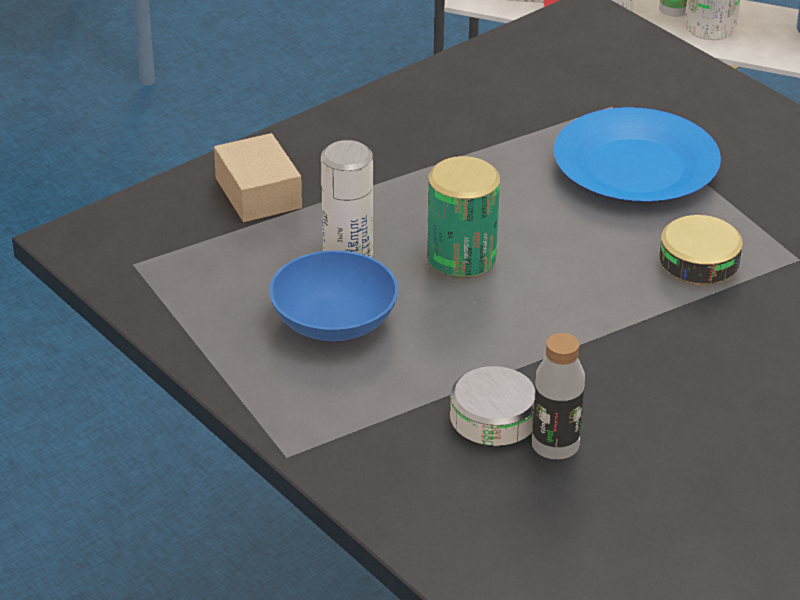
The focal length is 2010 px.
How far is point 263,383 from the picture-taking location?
1.987 m

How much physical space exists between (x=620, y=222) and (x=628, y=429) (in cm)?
33.9

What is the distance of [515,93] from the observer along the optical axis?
241.1 cm

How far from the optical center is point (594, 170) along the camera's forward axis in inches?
89.59

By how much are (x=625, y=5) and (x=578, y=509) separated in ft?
4.600

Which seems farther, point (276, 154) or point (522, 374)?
point (276, 154)

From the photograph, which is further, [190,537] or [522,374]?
[190,537]

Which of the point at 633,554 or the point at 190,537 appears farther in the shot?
the point at 190,537

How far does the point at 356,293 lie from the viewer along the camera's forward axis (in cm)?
208.9

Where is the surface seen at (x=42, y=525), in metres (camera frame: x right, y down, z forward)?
(-0.503, 0.317, 2.830)

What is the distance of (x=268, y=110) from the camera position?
3676 mm

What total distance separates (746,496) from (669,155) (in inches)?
21.88

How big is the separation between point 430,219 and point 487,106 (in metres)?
0.330

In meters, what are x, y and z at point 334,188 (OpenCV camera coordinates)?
(-0.067, -0.115, 2.068)

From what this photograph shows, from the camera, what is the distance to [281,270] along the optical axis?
2066mm

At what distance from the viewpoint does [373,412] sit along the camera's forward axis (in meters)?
1.954

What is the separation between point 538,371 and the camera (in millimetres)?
1866
